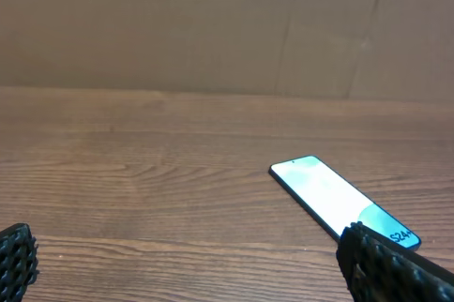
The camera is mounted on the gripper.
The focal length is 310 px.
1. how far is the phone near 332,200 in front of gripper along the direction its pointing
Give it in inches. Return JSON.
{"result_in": 8.0}
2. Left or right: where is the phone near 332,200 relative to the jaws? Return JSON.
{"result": "right"}
